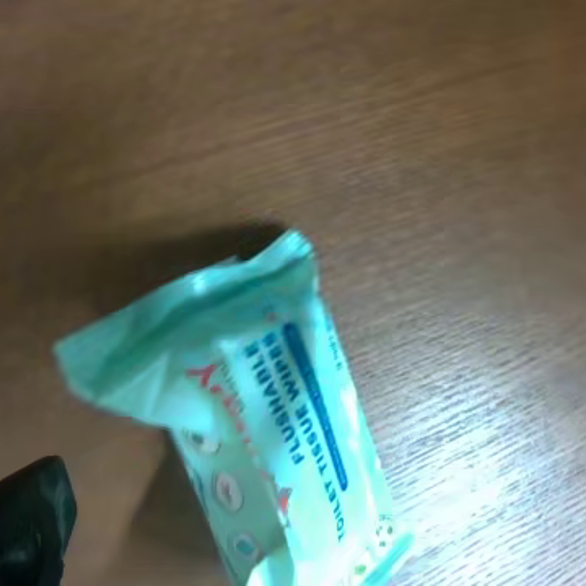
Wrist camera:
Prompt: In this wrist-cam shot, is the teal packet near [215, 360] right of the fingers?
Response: Nope.

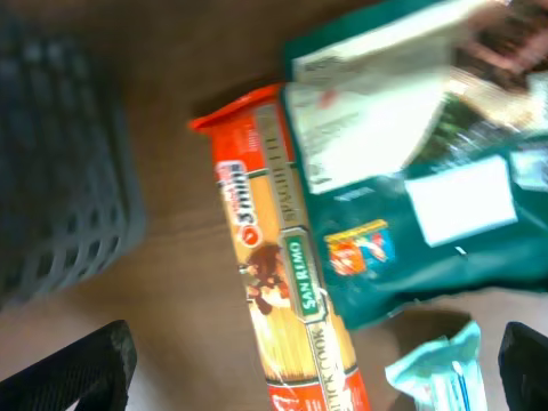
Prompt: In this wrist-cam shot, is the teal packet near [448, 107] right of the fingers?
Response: Yep.

